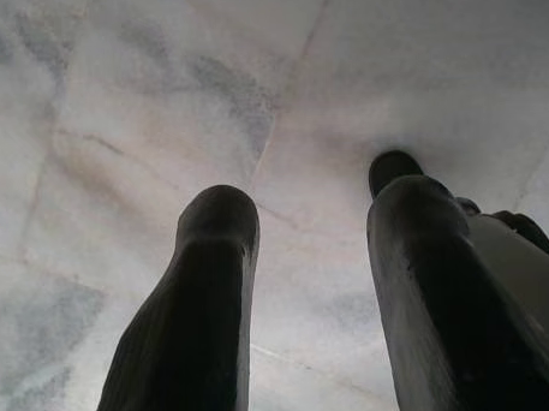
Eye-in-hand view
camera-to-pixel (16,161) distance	0.656 m.
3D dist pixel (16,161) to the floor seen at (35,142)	0.039 m.
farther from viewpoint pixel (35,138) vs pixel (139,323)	Pixel (35,138).
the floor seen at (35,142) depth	0.648 m.
